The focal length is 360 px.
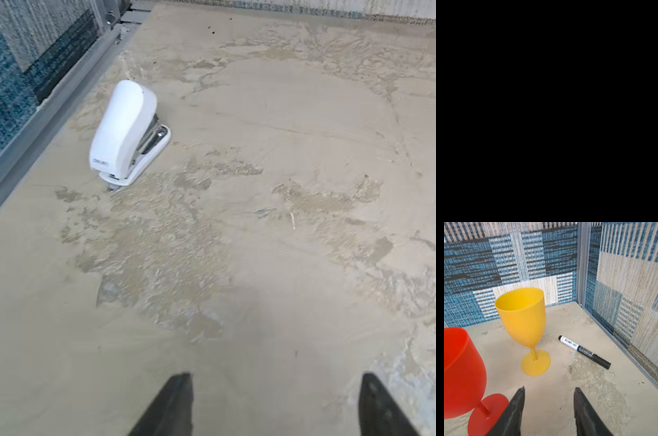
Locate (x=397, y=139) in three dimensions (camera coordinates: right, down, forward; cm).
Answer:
(13.6, -5.6, 24.9)

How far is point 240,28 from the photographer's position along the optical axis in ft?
1.185

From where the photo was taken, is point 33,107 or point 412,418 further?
point 33,107

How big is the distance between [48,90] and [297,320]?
0.356 meters

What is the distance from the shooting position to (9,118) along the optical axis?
35.7 cm

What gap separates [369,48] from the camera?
0.322m

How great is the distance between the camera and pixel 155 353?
186 millimetres

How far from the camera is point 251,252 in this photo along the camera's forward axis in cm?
21.0

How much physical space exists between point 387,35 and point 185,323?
0.330m

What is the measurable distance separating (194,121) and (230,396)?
186 mm

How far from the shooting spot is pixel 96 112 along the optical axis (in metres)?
0.297

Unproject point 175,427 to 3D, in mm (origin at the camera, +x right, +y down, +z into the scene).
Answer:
(-8, 40, 79)

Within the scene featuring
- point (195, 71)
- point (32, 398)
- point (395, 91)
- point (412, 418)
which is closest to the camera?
point (412, 418)

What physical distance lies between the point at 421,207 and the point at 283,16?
0.265m

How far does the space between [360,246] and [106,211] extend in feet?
0.524

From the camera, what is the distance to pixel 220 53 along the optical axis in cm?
33.7

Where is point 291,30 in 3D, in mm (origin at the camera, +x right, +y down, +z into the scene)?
(77, -185, 353)

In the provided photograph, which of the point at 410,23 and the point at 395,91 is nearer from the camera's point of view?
the point at 395,91

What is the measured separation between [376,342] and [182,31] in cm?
32.7

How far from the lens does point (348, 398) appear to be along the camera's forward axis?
6.39 inches

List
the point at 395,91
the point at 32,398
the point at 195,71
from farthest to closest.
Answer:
1. the point at 195,71
2. the point at 395,91
3. the point at 32,398

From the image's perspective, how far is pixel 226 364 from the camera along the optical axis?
17.9 cm

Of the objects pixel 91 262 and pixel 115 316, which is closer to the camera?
pixel 115 316
